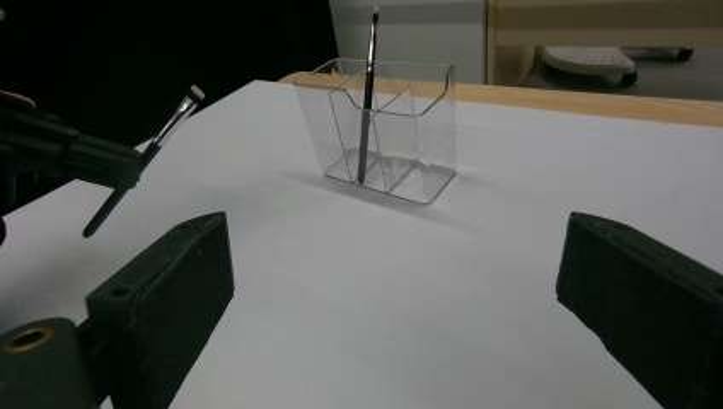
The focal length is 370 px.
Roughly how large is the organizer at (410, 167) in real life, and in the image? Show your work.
True size ≈ 13.3 cm
Edges: (308, 127), (455, 134)
Apparent size = √((455 − 308)² + (134 − 127)²) = 147 px
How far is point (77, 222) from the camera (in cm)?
40.7
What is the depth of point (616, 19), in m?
1.175
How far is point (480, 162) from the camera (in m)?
0.354
